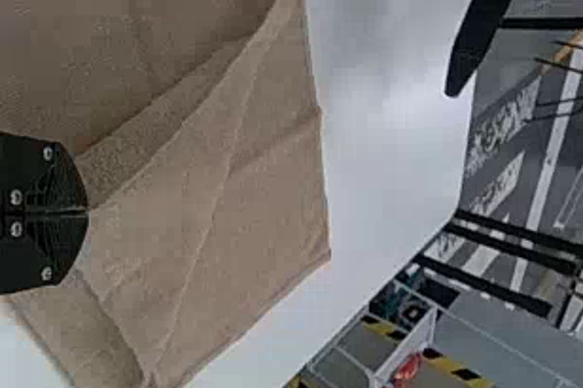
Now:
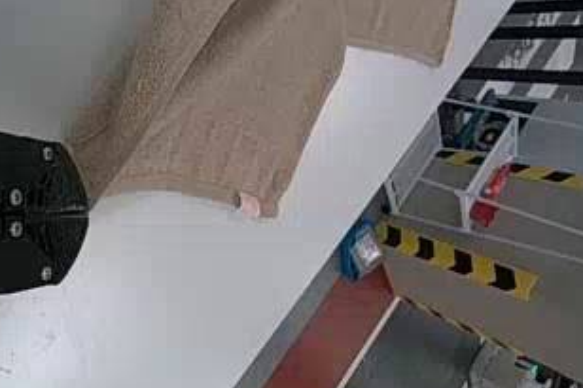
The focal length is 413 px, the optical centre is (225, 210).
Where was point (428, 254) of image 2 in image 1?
out of view
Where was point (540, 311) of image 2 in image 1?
out of view
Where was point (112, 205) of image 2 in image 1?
out of view
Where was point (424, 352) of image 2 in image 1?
out of view
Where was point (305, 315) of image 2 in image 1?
out of view
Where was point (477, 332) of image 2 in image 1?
out of view
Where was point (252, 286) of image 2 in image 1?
out of view
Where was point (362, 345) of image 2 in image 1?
out of view
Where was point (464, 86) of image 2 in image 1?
hidden
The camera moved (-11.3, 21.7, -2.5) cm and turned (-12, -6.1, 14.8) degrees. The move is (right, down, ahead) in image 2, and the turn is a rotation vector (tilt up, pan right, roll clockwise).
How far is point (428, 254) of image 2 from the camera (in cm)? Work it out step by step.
In image 1: out of view, so can't triangulate
Estimated depth ~ 218.1 cm
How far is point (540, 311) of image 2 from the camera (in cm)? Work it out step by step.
In image 1: out of view, so can't triangulate
Estimated depth ~ 188.1 cm
